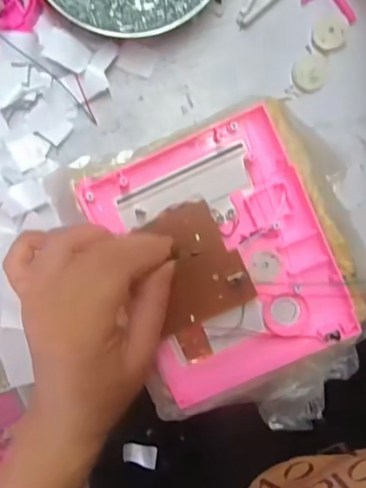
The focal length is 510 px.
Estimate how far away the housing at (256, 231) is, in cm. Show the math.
Edge pixels: (175, 138), (274, 370)
Real size ≈ 16.7 cm
Size in the image = √((274 - 175)² + (370 - 138)²) = 252 px
Distance = focal length × real size / size in the image = 510 × 16.7 / 252 = 33.8 cm
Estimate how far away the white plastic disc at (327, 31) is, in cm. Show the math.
Edge pixels: (311, 34), (346, 34)
Real size ≈ 2.4 cm
Size in the image = 346 - 311 = 35 px
Distance = focal length × real size / size in the image = 510 × 2.4 / 35 = 35.0 cm
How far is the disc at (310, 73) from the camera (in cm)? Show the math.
Edge pixels: (308, 53), (308, 93)
Real size ≈ 2.8 cm
Size in the image = 93 - 53 = 40 px
Distance = focal length × real size / size in the image = 510 × 2.8 / 40 = 35.7 cm
